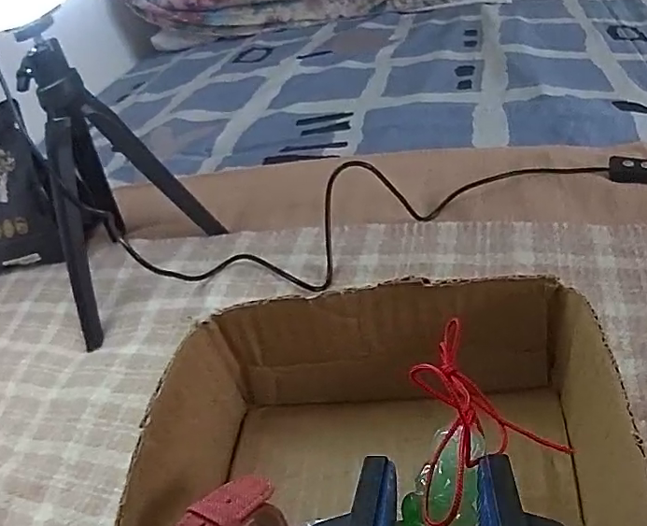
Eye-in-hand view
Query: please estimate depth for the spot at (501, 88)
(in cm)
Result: In this image, the depth of the spot at (501, 88) is roughly 58.7 cm.
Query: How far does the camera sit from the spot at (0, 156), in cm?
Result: The z-distance from the camera to the spot at (0, 156) is 42.9 cm.
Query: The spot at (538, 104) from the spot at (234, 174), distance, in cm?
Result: The spot at (538, 104) and the spot at (234, 174) are 30.0 cm apart.
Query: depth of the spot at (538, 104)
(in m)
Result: In camera coordinates, the spot at (538, 104) has a depth of 0.530 m.
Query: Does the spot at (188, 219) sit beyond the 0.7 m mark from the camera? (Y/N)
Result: N.
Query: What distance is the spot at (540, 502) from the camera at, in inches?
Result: In camera coordinates, the spot at (540, 502) has a depth of 7.8 in.
